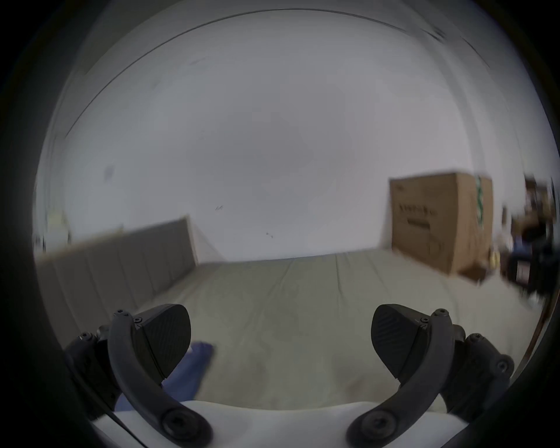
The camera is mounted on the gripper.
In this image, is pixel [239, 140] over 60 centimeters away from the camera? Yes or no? Yes.
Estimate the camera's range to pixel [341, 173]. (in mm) Depth: 1012 millimeters.
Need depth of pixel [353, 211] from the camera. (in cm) Its depth is about 104.8 centimeters.
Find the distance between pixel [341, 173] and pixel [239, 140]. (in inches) About 28.8 inches, straight-line.
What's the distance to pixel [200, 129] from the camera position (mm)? I'd say 1027 millimeters.
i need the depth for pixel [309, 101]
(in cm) The camera is 93.4 centimeters from pixel [309, 101].
